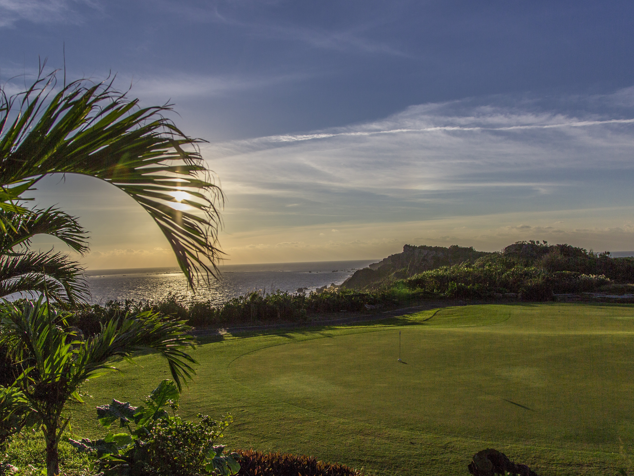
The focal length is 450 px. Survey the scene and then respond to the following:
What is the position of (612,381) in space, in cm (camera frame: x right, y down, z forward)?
(390, 191, 620)

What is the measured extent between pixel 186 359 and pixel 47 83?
7.63 feet

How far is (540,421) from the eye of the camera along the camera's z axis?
497 cm

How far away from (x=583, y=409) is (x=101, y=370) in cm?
521

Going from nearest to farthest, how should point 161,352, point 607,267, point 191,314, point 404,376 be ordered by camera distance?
point 161,352, point 404,376, point 191,314, point 607,267

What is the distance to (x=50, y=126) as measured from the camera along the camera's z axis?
2.04 meters

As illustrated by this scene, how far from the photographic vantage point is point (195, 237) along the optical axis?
2.34m

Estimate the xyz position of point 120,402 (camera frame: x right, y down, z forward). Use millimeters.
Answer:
(-1843, 1535, 4046)

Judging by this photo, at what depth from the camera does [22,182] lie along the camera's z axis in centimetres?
214

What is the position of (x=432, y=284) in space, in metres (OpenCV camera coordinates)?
(5.04, 2.06, 20.14)

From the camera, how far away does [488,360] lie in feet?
25.4

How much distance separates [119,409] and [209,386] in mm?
3335

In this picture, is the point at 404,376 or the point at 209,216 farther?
the point at 404,376

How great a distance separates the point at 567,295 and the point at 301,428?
1717 centimetres

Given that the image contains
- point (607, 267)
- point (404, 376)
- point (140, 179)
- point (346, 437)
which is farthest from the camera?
point (607, 267)

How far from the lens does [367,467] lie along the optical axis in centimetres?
413

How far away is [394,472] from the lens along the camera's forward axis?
4.03 meters

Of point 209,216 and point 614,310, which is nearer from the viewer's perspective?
point 209,216

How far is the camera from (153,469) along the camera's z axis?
3.14 meters

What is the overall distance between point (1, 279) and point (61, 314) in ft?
2.45

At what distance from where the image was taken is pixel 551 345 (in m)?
8.58

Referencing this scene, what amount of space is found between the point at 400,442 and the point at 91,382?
5.36 m

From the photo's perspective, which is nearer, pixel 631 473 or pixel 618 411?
pixel 631 473
